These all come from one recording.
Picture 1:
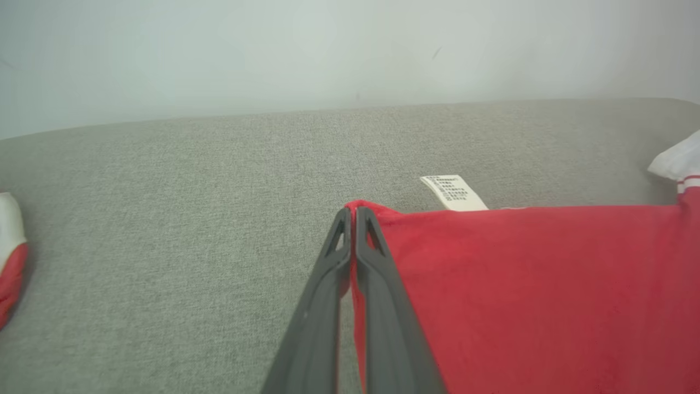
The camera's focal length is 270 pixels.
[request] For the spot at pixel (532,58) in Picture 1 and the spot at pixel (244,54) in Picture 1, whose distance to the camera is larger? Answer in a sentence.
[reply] The spot at pixel (532,58) in Picture 1 is more distant.
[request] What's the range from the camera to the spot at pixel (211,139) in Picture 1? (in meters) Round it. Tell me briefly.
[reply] 0.23 m or so.
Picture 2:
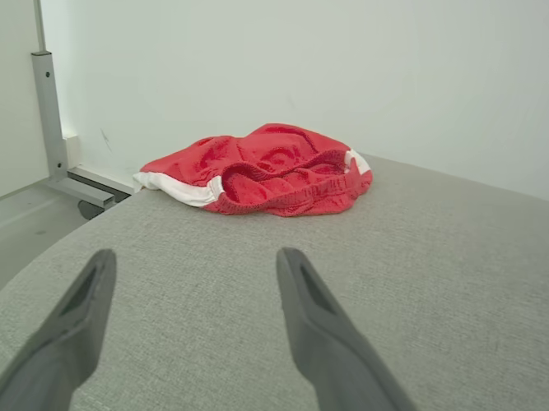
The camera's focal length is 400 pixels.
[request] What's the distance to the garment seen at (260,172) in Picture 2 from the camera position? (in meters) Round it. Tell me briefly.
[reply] 0.41 m or so.
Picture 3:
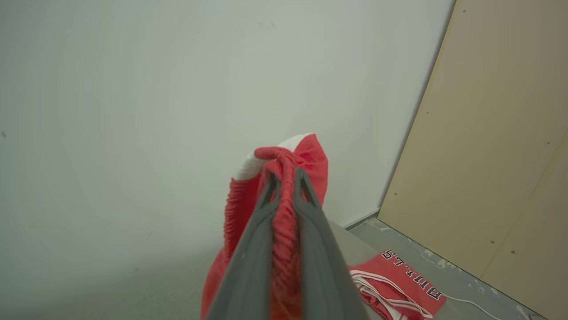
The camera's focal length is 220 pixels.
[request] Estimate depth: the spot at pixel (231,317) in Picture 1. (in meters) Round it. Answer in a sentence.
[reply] It's roughly 0.14 m from the lens.
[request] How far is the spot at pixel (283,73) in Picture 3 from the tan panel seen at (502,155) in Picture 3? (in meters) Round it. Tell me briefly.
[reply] Around 1.04 m, point to point.
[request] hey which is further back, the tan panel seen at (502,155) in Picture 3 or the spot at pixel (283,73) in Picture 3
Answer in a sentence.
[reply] The tan panel seen at (502,155) in Picture 3 is more distant.
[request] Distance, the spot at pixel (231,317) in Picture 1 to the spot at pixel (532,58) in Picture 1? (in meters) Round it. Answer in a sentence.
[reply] I'd say 0.58 m.
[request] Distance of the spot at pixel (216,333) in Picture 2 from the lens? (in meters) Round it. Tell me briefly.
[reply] Around 0.25 m.
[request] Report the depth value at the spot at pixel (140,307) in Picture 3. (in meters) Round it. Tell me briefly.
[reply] 0.34 m from the camera.
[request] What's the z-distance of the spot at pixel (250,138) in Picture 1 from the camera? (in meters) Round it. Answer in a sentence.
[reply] I'd estimate 0.23 m.
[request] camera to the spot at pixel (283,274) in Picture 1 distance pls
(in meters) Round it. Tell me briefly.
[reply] Somewhere near 0.15 m.
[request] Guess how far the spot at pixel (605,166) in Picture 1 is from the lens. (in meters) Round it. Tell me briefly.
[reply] About 0.23 m.
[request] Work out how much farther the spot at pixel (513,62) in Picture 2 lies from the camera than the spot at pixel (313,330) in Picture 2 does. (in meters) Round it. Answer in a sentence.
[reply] The spot at pixel (513,62) in Picture 2 is 0.58 m farther back.
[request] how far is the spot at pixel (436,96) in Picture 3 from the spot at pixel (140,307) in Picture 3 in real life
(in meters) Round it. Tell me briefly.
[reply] roughly 1.38 m
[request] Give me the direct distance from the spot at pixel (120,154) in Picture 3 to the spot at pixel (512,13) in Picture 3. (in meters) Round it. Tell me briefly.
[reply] Looks like 1.44 m.
